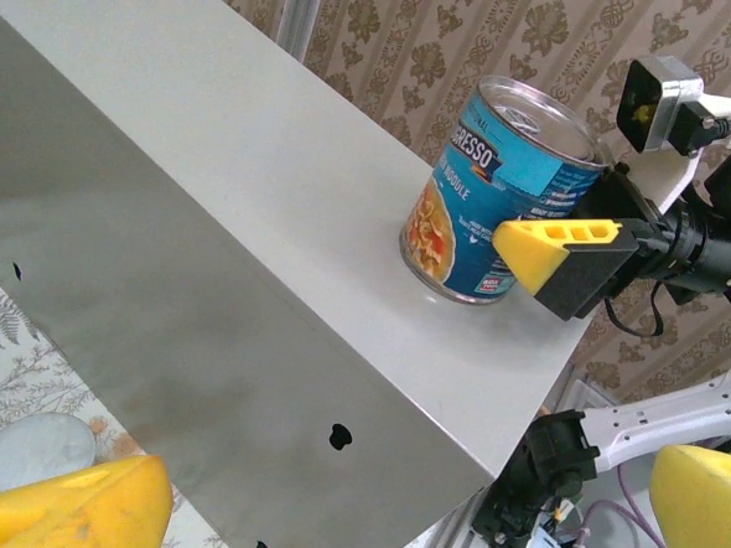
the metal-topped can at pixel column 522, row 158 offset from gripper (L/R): right 5.8 centimetres
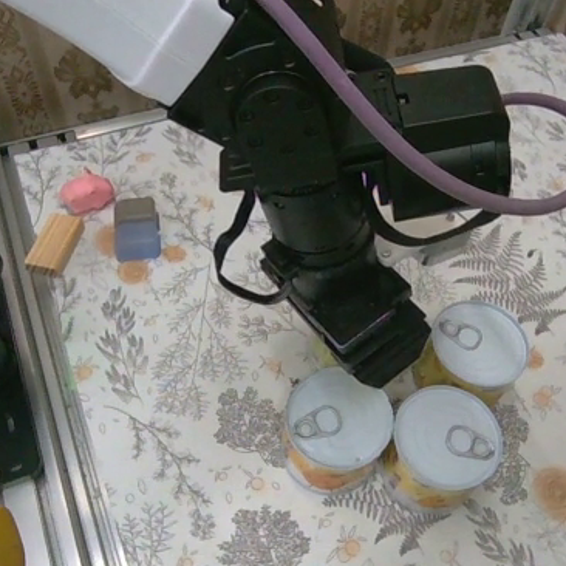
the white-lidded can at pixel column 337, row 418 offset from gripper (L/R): right 1.7 centimetres
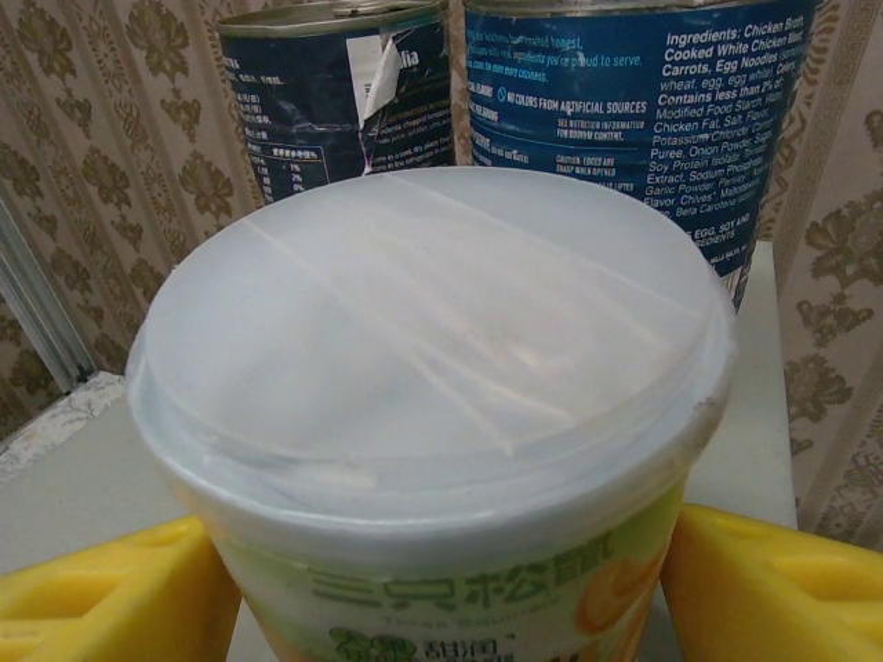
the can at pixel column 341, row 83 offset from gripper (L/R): left 3.0 centimetres
